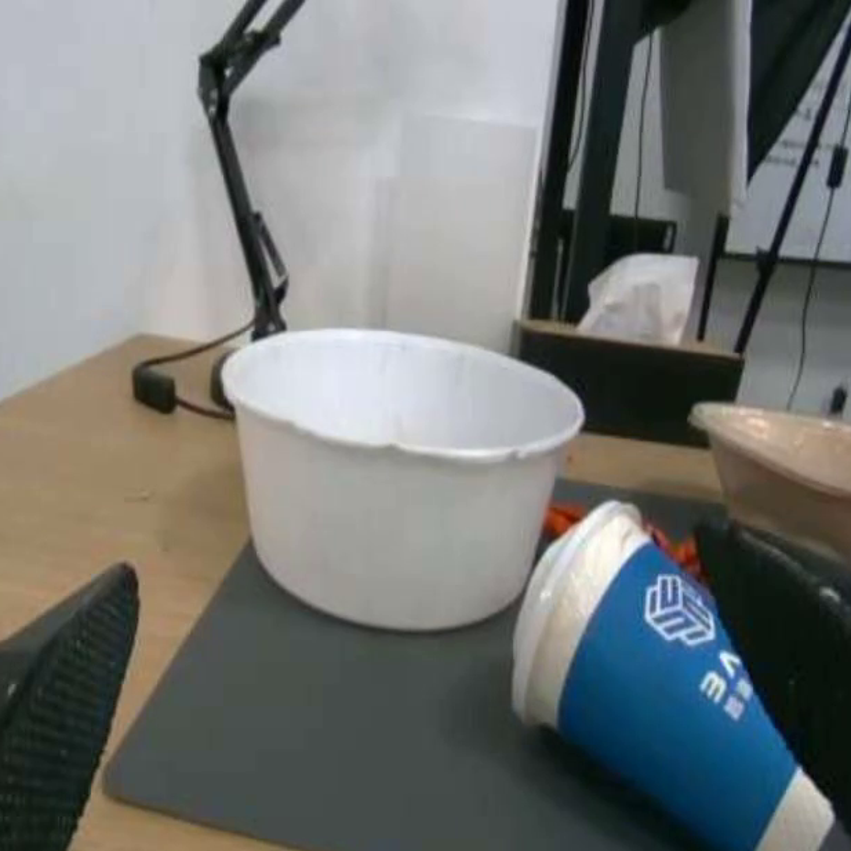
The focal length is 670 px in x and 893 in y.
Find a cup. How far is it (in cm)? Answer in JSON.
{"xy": [629, 666], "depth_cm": 26.0}
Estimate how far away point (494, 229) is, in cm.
73.7
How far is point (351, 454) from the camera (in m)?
0.337
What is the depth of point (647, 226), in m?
2.583
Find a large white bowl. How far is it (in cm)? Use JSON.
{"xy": [404, 453], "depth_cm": 33.0}
